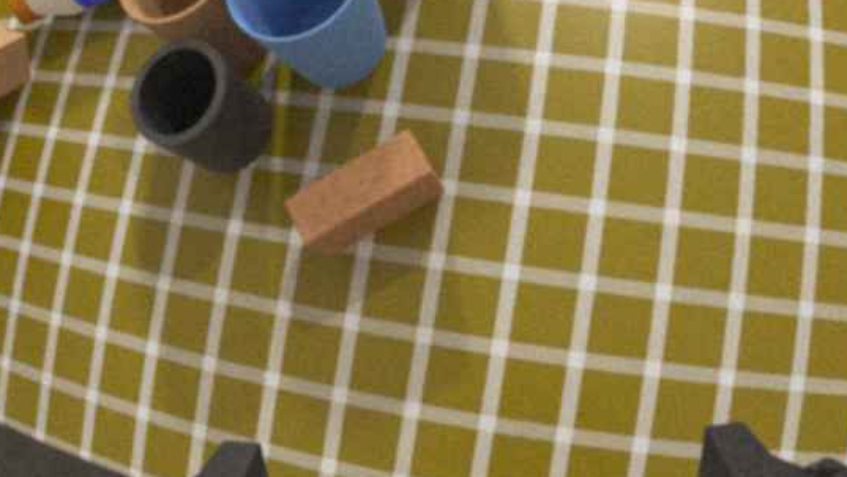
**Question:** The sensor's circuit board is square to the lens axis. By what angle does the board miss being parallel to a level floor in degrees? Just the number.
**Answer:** 14

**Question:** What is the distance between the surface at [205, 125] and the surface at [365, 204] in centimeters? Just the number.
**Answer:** 8.1

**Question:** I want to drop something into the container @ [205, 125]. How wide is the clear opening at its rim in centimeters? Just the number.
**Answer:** 4.4

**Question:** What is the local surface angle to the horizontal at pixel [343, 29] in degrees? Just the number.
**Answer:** 86

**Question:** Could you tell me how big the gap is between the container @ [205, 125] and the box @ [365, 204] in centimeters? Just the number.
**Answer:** 4.4

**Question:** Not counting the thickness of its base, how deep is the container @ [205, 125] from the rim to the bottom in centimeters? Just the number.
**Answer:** 5.4

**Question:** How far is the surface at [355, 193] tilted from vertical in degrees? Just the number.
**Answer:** 90

